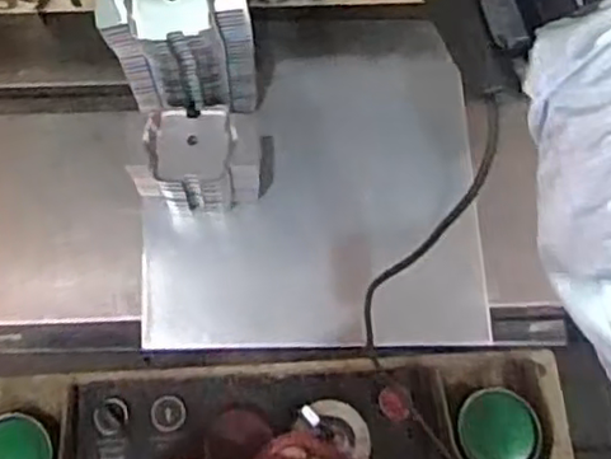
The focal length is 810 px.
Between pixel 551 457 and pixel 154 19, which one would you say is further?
pixel 551 457

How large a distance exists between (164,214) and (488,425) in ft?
1.10

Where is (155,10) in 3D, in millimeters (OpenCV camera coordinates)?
(-93, -135, 480)

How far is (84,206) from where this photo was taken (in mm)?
632

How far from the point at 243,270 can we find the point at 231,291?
0.02 m

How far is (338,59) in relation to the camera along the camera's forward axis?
0.65m

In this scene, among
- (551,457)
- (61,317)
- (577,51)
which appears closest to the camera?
(577,51)

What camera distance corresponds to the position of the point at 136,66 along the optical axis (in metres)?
0.54

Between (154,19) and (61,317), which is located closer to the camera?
(154,19)

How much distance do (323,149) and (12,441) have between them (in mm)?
355

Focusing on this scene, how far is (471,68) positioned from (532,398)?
1.427ft

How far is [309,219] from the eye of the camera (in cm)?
64.1

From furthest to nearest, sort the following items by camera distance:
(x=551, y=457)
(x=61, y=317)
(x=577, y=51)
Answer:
1. (x=551, y=457)
2. (x=61, y=317)
3. (x=577, y=51)

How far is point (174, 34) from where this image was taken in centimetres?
47.5

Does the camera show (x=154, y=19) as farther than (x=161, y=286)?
No

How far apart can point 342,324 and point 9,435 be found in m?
0.30

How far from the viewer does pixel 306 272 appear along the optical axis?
0.63 metres

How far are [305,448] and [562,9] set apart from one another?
0.40 meters

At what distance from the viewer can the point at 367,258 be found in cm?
64.5

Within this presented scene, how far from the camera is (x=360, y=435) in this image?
2.422 ft

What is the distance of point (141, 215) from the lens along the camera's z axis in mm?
630

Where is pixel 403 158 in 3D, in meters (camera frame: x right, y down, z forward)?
(0.077, -0.059, 0.655)

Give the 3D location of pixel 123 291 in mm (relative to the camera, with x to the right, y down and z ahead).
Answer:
(-142, 47, 624)
